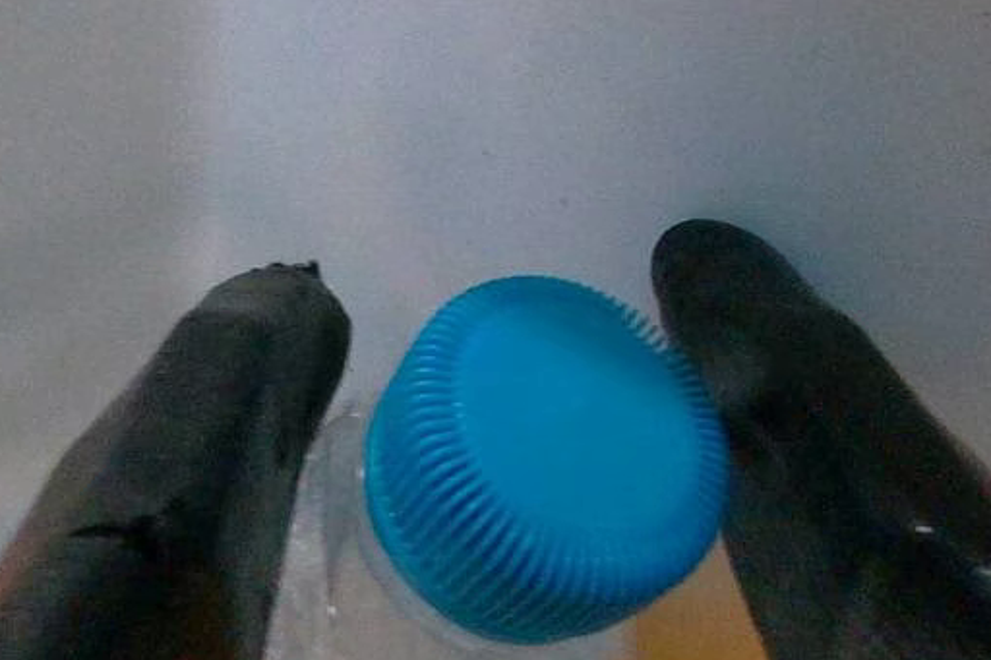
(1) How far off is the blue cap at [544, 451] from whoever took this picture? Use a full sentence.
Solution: From the lens, the blue cap at [544, 451] is about 2.8 in away.
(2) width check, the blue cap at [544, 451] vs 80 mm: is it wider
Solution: No.
